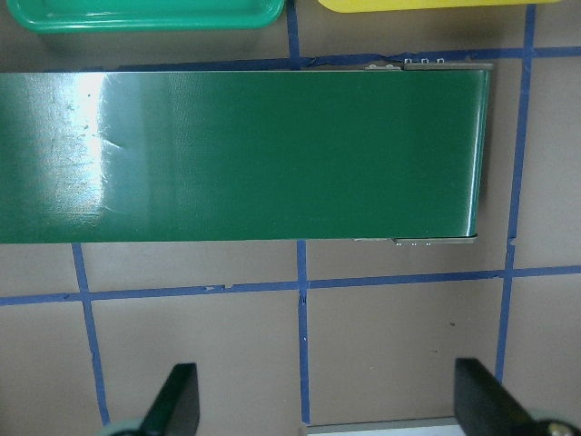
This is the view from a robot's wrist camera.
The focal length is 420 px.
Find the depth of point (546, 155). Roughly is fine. Approximately 45cm.
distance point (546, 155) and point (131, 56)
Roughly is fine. Approximately 44cm.
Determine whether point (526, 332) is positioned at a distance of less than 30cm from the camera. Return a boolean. False
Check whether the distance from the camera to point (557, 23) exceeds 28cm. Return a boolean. True
